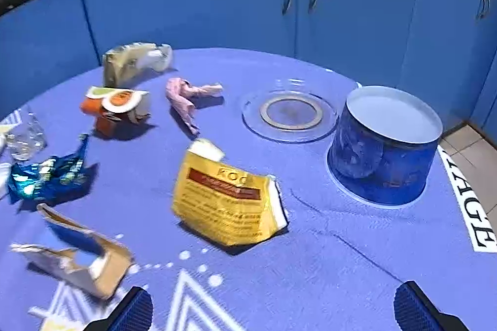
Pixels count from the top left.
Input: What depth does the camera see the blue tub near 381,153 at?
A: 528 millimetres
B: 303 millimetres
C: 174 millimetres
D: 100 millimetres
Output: C
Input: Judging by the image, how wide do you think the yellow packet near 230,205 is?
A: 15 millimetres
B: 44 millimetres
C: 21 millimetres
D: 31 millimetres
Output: B
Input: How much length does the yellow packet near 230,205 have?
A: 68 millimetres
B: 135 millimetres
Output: A
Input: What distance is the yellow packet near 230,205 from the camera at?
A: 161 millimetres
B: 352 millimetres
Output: A
